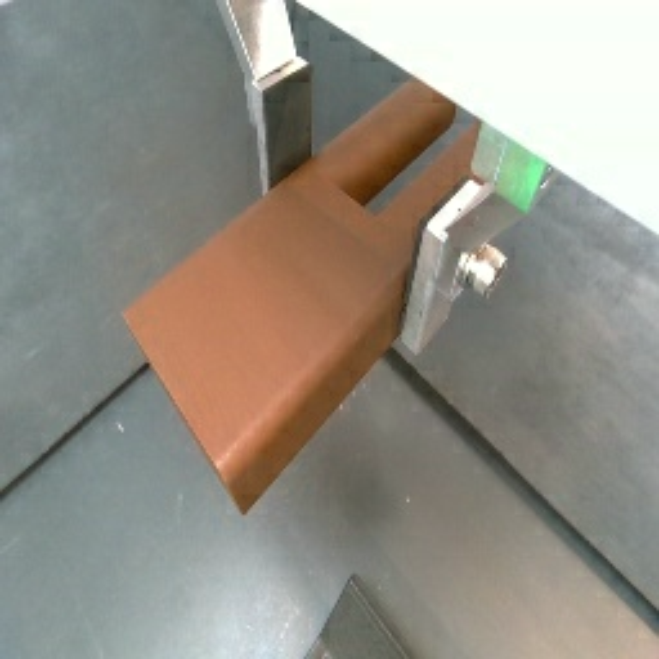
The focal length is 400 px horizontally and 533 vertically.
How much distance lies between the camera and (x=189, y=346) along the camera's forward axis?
4.74 inches

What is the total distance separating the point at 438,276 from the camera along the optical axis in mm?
115

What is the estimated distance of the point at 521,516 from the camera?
0.890 feet

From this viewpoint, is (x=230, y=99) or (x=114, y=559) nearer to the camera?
(x=114, y=559)

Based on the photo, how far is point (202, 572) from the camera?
26.4 centimetres

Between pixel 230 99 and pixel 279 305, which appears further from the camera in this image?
pixel 230 99

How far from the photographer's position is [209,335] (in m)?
0.121

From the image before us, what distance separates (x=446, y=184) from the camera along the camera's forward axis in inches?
5.90

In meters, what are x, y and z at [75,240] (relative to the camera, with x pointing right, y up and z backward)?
(-0.184, 0.052, -0.299)

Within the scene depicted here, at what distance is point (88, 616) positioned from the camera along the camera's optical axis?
25.5cm

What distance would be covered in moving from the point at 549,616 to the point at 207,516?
0.225m

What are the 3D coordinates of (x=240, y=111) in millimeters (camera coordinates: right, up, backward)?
(-72, 147, -356)

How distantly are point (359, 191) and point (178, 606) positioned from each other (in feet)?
0.732

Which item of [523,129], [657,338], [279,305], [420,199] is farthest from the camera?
[657,338]

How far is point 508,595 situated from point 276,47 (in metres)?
0.263

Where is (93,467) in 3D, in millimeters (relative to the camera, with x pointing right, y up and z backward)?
(-170, -75, -298)

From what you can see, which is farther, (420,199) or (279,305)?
(420,199)

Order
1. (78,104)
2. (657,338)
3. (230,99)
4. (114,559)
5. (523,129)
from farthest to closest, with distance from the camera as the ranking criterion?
(230,99) > (78,104) > (114,559) > (657,338) > (523,129)

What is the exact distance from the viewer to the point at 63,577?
0.265 m

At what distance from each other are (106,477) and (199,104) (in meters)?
0.235

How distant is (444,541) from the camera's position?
0.266 m

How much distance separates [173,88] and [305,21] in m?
0.131

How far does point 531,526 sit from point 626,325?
4.45 inches
